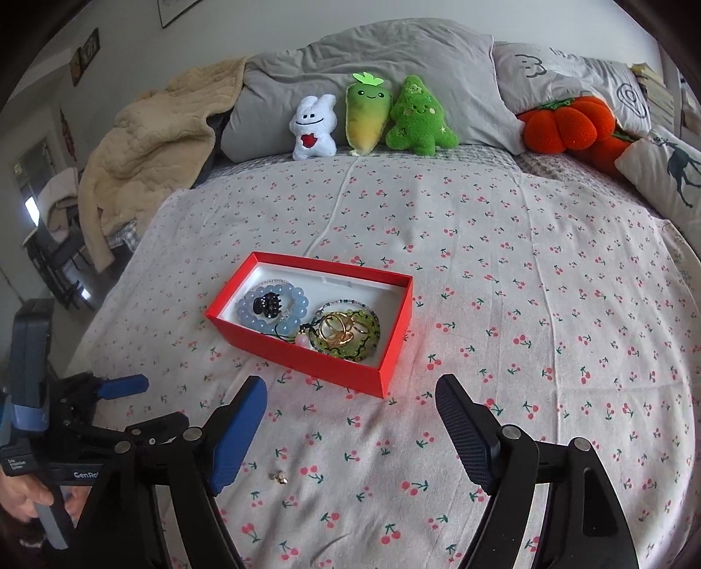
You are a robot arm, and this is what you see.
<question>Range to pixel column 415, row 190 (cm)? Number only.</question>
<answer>37.3</answer>
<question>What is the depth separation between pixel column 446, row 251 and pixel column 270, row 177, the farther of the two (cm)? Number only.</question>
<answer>15.5</answer>
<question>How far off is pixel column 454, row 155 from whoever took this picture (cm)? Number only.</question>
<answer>51.3</answer>
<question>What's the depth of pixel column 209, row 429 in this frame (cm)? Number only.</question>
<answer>7.0</answer>
